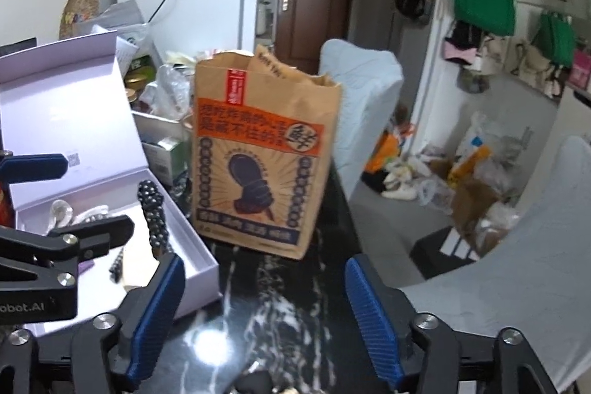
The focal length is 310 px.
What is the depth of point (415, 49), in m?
1.874
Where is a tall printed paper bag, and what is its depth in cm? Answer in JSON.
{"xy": [265, 124], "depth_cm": 32.1}
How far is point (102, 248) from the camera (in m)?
0.135
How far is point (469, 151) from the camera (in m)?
1.684
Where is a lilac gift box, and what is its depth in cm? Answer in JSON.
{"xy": [61, 92], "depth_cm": 41.6}
